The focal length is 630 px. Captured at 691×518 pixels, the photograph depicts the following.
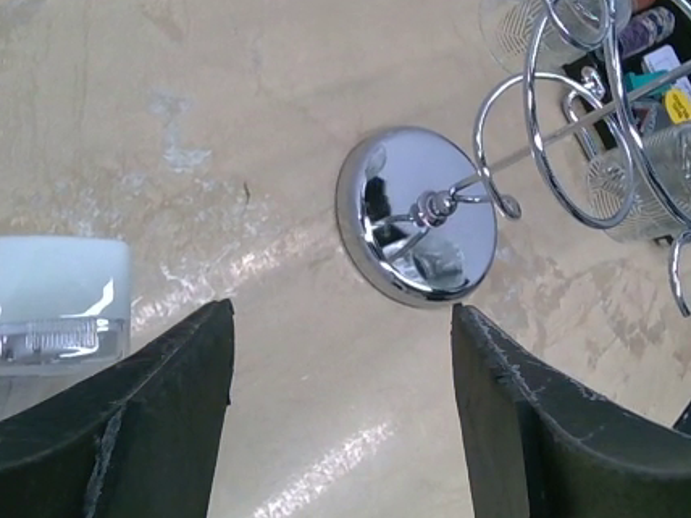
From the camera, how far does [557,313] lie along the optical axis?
568 millimetres

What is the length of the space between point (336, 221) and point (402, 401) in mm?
139

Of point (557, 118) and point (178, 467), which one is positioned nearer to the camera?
point (178, 467)

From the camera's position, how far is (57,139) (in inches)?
14.88

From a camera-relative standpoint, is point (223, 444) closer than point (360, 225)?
Yes

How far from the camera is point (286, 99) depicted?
18.40 inches

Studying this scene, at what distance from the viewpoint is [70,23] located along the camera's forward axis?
396 millimetres

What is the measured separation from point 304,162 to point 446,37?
0.215m

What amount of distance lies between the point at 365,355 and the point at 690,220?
0.242m

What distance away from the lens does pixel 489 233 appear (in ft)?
1.699

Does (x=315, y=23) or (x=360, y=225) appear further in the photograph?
(x=315, y=23)

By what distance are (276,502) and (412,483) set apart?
0.104m

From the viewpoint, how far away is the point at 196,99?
0.430 meters

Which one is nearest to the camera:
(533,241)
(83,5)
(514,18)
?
(514,18)

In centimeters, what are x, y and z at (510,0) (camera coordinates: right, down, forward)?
(10.4, -16.2, 37.9)

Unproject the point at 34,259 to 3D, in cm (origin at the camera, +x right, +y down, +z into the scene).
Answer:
(-8.5, 0.0, 17.6)

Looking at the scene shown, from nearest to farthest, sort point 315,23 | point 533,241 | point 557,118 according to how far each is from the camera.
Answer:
1. point 315,23
2. point 533,241
3. point 557,118

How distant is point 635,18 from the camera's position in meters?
0.690

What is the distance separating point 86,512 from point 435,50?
54.6 cm

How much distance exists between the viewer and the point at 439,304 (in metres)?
0.488

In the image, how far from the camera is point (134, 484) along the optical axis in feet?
0.290

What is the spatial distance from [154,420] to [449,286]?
403mm

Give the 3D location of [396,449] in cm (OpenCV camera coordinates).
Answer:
(3.6, 13.3, 45.2)
